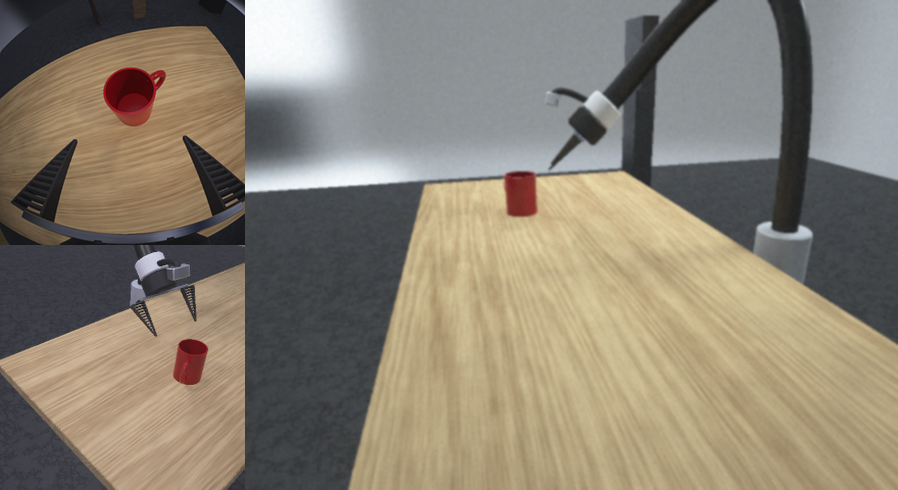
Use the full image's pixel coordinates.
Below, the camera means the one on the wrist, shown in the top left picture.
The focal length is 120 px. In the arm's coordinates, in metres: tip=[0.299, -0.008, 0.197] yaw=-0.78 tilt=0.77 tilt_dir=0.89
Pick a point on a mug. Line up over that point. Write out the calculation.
Mug: at (132, 94)
Going straight down, the gripper lands at: (135, 142)
Gap right in the picture ~ -0.002 m
Gap up in the picture ~ 0.090 m
Picture right, in the arm's axes = (cos(yaw), sin(yaw)) = (cos(-0.78), sin(-0.78)) = (0.711, -0.703)
Picture up, in the arm's axes = (-sin(yaw), cos(yaw)) = (0.703, 0.711)
Move = gap right * picture right + gap up * picture up = -0.002 * (0.711, -0.703) + 0.090 * (0.703, 0.711) = (0.062, 0.065) m
New position = tip + move = (0.299, -0.008) + (0.062, 0.065) = (0.361, 0.057) m
Distance to move = sqrt(0.062**2 + 0.065**2) = 0.090 m
Lined up to begin with (within 0.02 m)? 0.090 >= 0.02, so no
